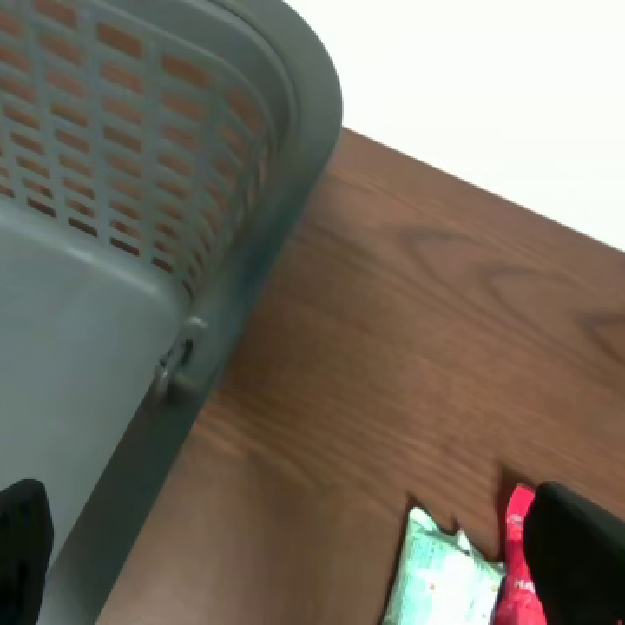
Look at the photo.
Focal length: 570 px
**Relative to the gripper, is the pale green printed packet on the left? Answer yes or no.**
no

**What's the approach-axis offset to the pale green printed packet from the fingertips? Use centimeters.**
21.0

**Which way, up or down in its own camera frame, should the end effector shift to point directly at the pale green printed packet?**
down

